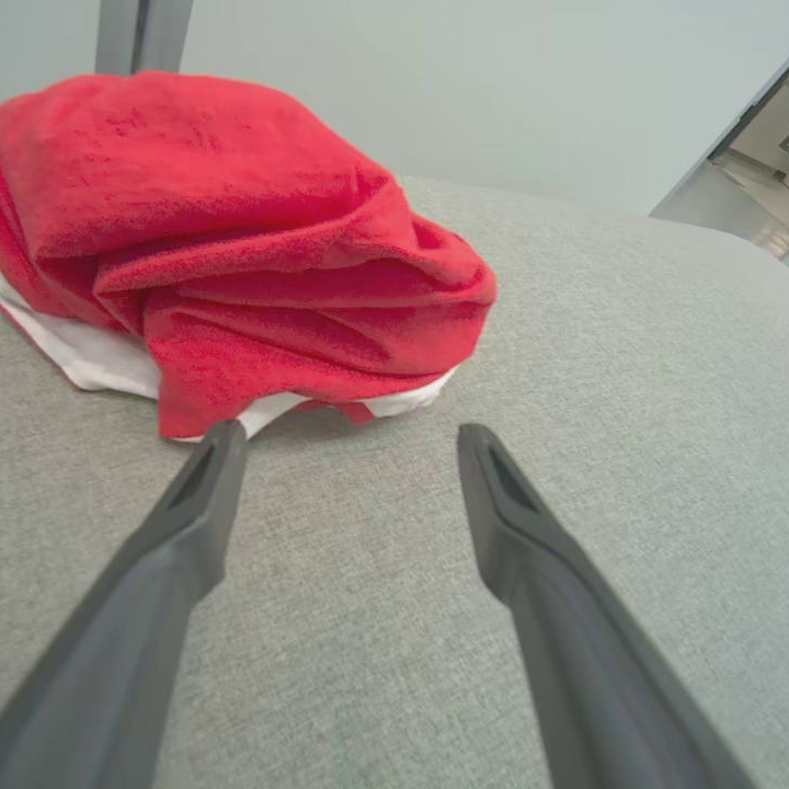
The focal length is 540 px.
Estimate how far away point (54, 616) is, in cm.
15.4
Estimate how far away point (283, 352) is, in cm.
17.5
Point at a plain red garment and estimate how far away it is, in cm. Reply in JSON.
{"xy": [201, 228], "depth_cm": 15.2}
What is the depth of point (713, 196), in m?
3.101
